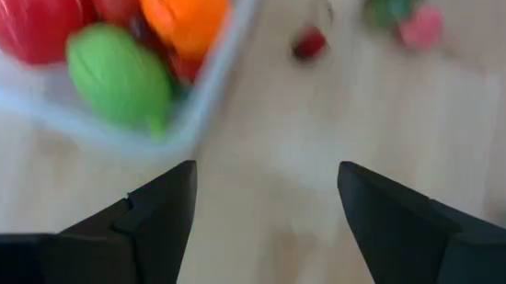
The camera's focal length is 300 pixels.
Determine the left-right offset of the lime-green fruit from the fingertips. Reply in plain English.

Best guess: 76 millimetres left.

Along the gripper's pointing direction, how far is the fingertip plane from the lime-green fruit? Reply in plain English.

About 63 millimetres, forward only.

